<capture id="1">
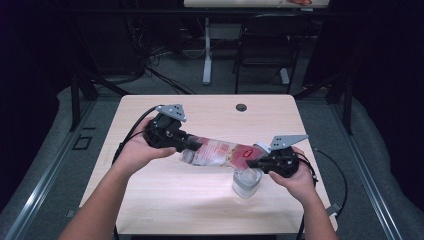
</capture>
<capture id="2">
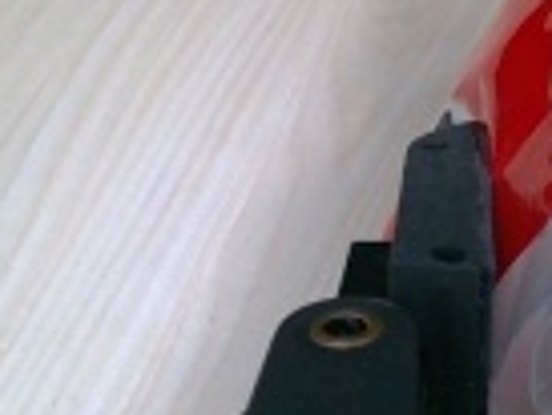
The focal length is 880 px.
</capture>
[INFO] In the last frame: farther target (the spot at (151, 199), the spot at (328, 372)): the spot at (151, 199)
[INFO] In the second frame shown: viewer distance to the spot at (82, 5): 42.3 cm
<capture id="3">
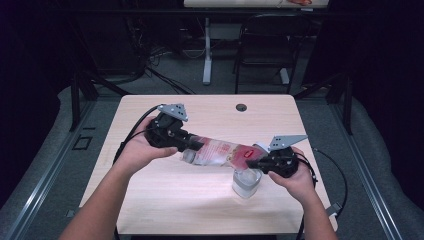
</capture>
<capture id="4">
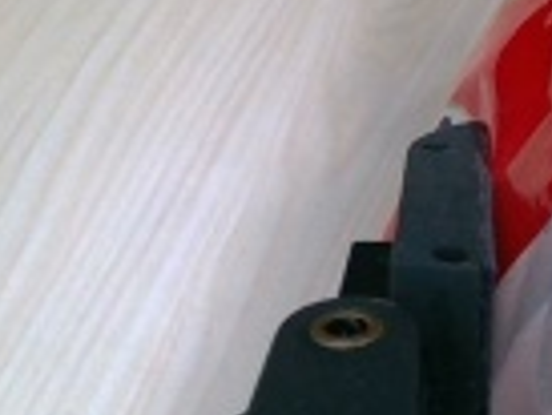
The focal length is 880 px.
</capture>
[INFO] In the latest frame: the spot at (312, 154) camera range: 38.3 cm
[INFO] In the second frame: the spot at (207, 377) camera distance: 34.2 cm
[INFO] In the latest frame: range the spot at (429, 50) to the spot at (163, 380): 18.5 cm
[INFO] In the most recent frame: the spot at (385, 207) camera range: 36.8 cm
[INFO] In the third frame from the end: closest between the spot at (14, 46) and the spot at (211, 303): the spot at (211, 303)
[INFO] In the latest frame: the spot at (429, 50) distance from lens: 40.0 cm
